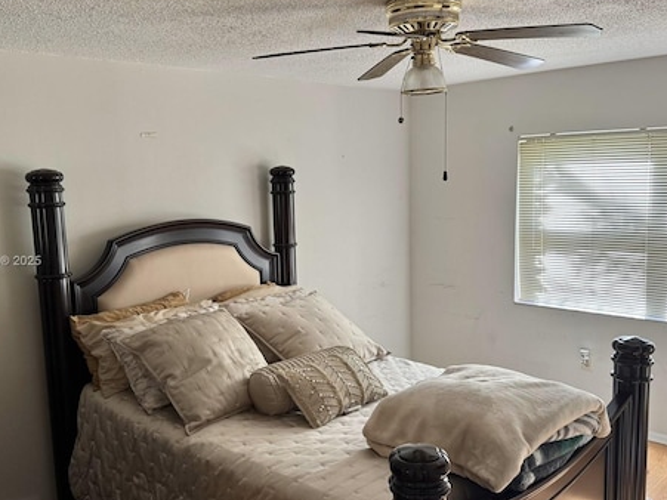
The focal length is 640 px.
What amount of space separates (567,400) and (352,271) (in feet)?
7.86

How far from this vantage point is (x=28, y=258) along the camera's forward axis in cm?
288

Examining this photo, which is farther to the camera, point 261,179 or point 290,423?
point 261,179

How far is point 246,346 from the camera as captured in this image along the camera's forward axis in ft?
9.23

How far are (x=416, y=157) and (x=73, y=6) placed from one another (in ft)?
9.90

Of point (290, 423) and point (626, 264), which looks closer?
point (290, 423)

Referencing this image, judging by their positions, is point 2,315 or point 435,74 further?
point 2,315

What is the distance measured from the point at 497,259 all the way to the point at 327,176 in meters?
1.31

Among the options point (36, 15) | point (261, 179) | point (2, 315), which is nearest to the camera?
point (36, 15)

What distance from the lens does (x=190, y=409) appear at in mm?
2511

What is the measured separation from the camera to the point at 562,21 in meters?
2.61

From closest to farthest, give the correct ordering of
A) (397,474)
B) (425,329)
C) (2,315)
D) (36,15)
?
1. (397,474)
2. (36,15)
3. (2,315)
4. (425,329)

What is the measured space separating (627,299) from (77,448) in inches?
124

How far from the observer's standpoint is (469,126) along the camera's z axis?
14.7 ft

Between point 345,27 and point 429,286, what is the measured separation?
2.63m

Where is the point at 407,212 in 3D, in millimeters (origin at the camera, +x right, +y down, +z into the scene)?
(554, -282, 4842)

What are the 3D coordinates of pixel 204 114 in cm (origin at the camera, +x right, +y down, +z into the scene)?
(-70, -73, 348)

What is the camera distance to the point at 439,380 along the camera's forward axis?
228 cm

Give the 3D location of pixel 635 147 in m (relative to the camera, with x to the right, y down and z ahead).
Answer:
(1.74, -0.59, 3.75)

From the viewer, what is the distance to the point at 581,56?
3.54 m

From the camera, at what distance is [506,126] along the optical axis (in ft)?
14.1

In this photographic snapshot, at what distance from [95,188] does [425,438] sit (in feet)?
6.50

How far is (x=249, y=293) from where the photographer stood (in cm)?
339
